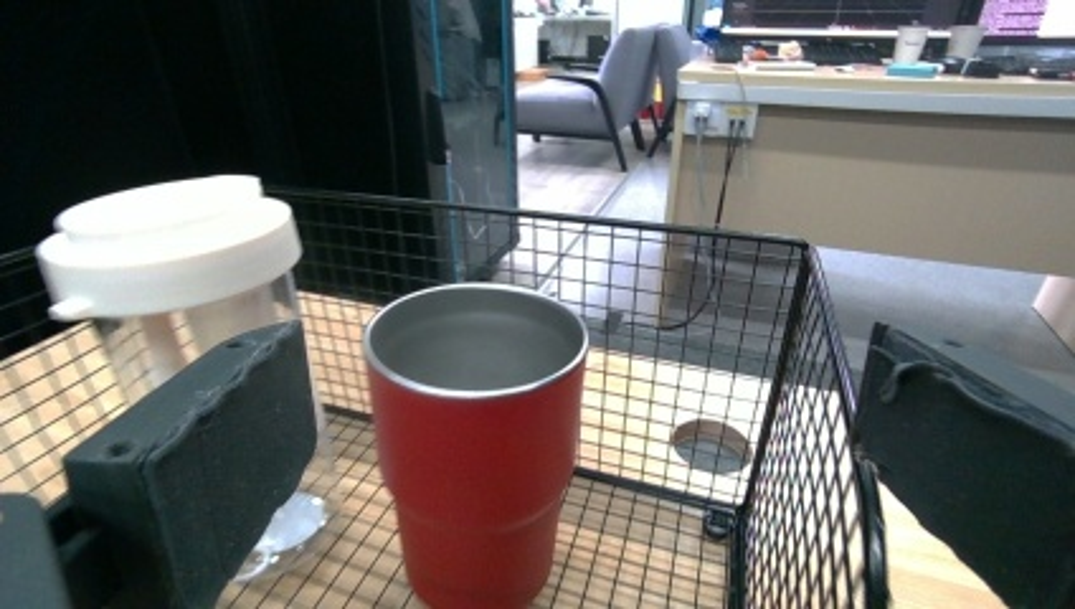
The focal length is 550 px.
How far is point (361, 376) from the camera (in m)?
0.419
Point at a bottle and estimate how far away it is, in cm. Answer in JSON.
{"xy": [178, 267], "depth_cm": 18.5}
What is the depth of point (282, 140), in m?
1.360
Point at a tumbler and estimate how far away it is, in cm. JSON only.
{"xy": [475, 430], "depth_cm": 18.1}
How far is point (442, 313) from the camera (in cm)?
24.9
